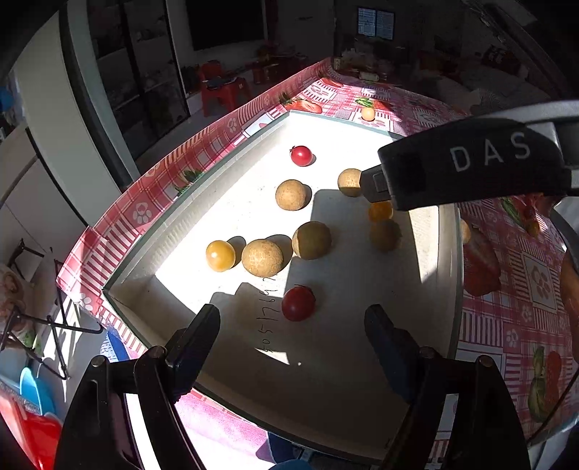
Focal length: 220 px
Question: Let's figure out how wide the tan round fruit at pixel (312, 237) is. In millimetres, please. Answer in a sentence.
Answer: I'd say 26 millimetres.

